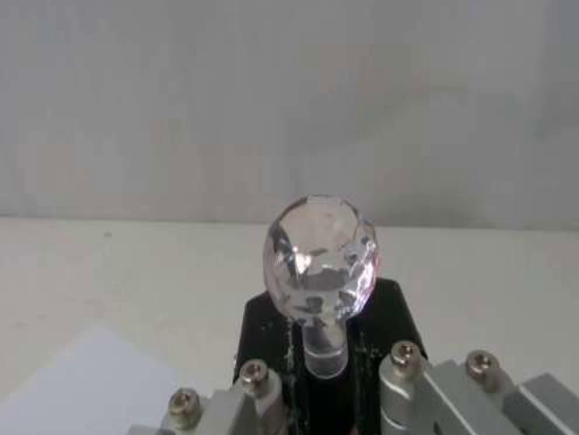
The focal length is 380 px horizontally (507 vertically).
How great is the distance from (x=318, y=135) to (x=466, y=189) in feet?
0.521

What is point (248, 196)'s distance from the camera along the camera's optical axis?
439 mm

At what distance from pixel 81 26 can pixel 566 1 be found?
476 millimetres

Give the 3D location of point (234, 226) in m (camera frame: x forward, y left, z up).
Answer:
(0.456, 0.066, -0.008)

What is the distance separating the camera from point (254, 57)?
39.1 centimetres

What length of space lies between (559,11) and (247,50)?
0.286 m

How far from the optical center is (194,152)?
42.8 centimetres

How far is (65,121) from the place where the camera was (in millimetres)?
451

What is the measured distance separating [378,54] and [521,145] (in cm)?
15.4

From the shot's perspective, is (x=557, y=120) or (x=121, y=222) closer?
(x=557, y=120)

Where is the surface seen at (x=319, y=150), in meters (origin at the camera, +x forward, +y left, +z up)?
(0.403, -0.032, 0.054)

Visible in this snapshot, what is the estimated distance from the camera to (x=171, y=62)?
40.5cm

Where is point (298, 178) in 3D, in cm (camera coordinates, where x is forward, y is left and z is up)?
(41.8, -1.1, 3.2)

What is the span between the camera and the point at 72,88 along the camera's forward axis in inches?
17.24

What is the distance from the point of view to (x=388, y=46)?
0.361 metres

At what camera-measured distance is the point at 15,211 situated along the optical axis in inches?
21.10

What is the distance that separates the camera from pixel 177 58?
0.403 meters

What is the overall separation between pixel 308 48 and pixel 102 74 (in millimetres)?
229
